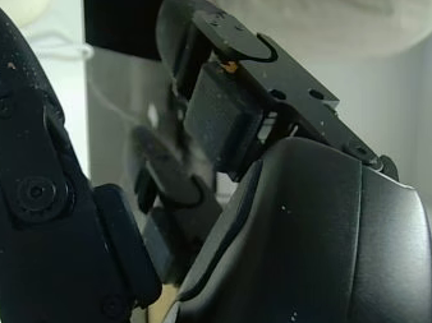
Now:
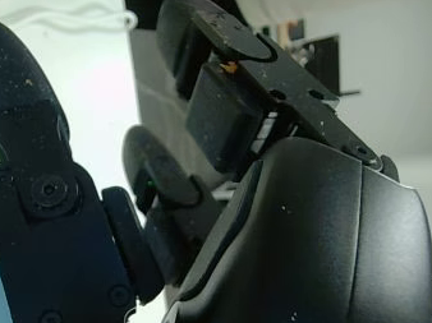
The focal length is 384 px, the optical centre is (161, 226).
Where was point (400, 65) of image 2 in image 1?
[350, 113]
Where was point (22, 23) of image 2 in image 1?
out of view
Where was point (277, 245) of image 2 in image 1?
on the gripper
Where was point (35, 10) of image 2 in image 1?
out of view
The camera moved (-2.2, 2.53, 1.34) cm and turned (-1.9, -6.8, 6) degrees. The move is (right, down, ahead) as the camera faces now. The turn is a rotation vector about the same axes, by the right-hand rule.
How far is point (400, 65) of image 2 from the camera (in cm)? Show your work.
In image 1: (350, 113)
Lens distortion: small
Without the rotation = (350, 113) rotated by (1.9, 6.8, -6) degrees = (398, 67)
Shift in x = 398 − 400 = -2 px, too small to triangulate
Estimated depth ≈ 356.1 cm
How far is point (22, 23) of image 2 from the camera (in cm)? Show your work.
In image 1: out of view, so can't triangulate
Estimated depth ≈ 34.4 cm
